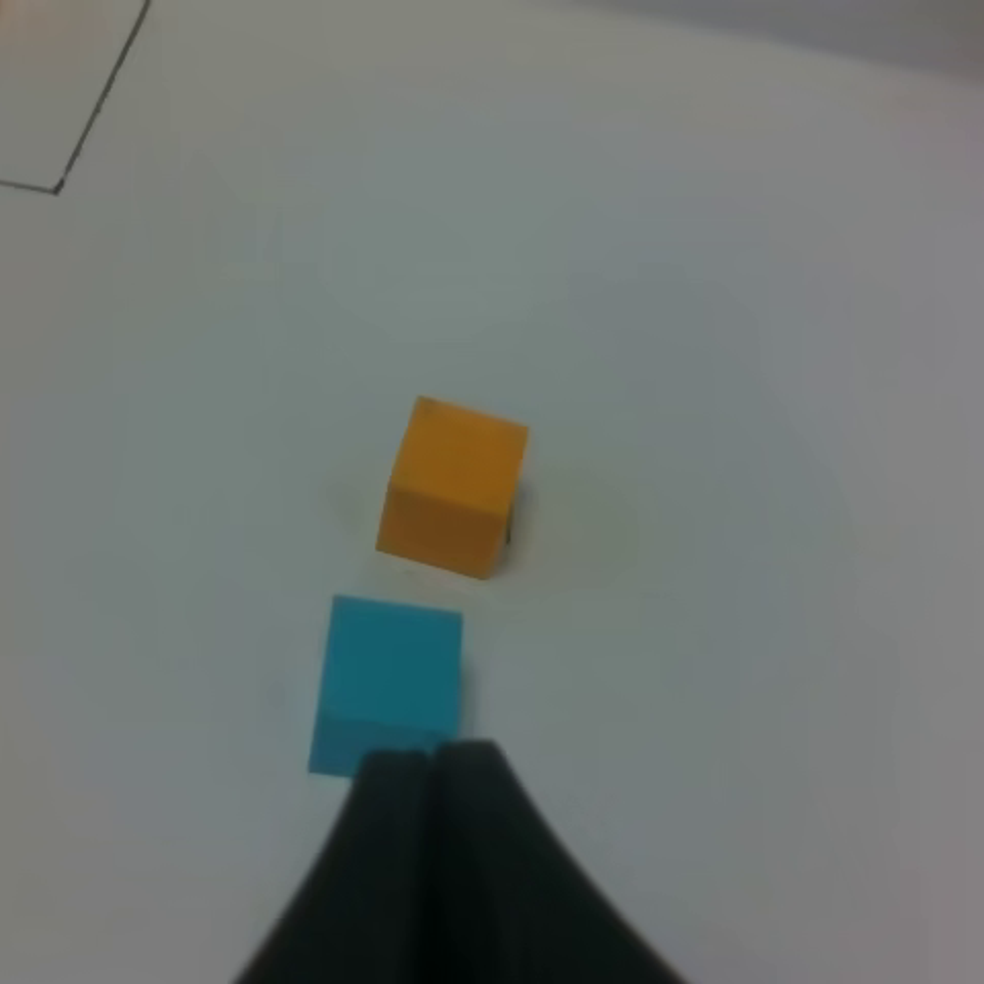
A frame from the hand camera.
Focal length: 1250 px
fingertips to the blue cube @ (390, 685) (cm) = 23.7
lateral correction for the orange cube @ (454, 480) = right
the orange cube @ (454, 480) forward offset from the gripper tips along the tool axis (cm) = 27.3
